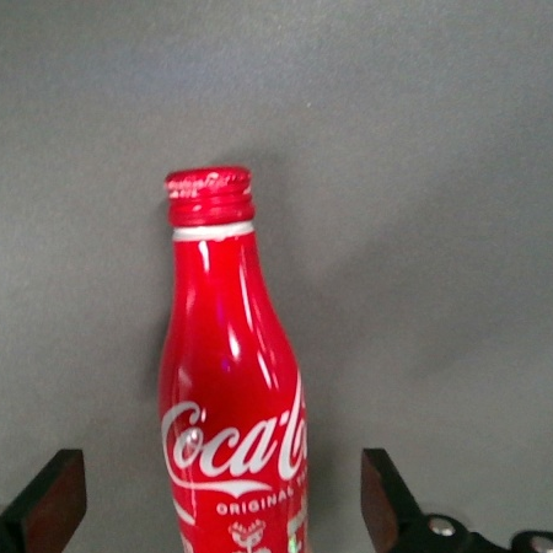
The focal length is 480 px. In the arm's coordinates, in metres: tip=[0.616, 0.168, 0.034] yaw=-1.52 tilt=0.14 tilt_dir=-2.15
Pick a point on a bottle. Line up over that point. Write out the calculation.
Bottle: at (232, 400)
Where the gripper would land: (218, 458)
Error right in the image: about 0.005 m
Error up in the image: about 0.023 m
Image right, in the arm's axes = (cos(yaw), sin(yaw)) = (cos(-1.52), sin(-1.52)) = (0.051, -0.999)
Image up, in the arm's axes = (-sin(yaw), cos(yaw)) = (0.999, 0.051)
Move = error right * image right + error up * image up = 0.005 * (0.051, -0.999) + 0.023 * (0.999, 0.051) = (0.023, -0.004) m
Target = tip + move = (0.616, 0.168) + (0.023, -0.004) = (0.639, 0.164) m
Length of the move = sqrt(0.023^2 + (-0.004)^2) = 0.023 m
Already lined up (within 0.02 m)? 0.023 >= 0.02, so no
